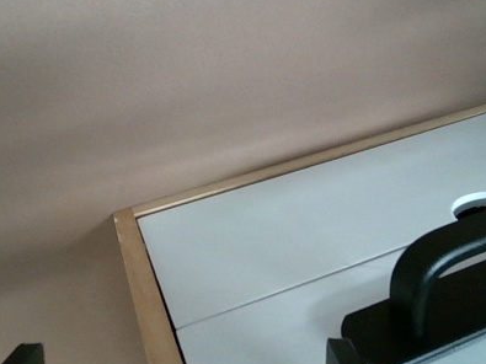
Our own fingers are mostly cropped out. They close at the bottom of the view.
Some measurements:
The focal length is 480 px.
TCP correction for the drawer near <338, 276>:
0.063 metres right and 0.013 metres up.
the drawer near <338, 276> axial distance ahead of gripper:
0.043 metres.
